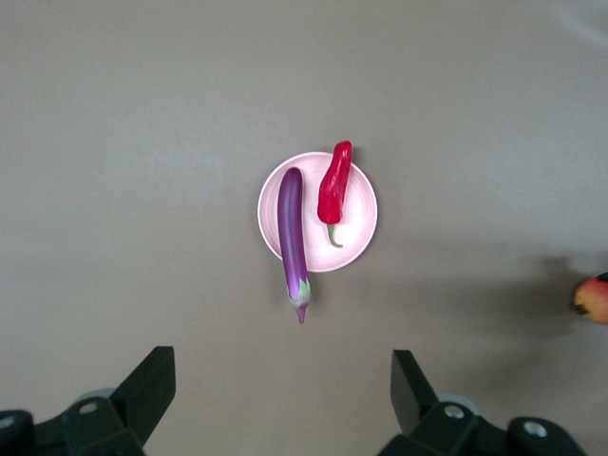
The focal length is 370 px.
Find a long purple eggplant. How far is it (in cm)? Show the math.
Position in the image: (290, 190)
Edge pixels: (287, 170), (299, 320)
Size in pixels = sqrt((299 - 287)^2 + (320 - 170)^2) = 150 px
Physical size: about 24.3 cm
Depth = focal length * physical size / size in pixels = 370 * 24.3 / 150 = 59.9 cm
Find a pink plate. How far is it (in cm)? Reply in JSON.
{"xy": [353, 232], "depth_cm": 62.7}
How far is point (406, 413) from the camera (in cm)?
12.9
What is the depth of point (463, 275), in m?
0.634
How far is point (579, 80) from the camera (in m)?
0.590
